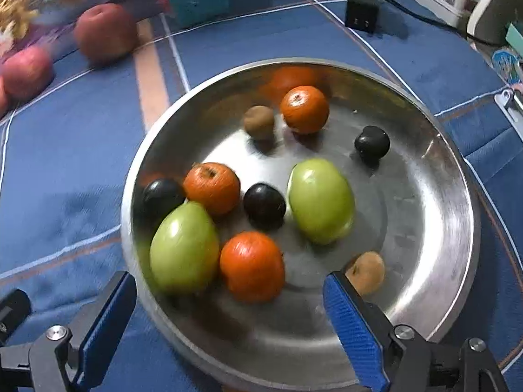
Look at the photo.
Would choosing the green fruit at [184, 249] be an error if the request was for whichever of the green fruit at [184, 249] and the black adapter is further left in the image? no
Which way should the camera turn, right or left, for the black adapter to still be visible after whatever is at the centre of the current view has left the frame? right
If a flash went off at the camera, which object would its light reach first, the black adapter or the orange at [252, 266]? the orange
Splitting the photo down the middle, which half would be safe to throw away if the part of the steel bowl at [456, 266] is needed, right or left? left
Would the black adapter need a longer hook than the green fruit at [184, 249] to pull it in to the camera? yes
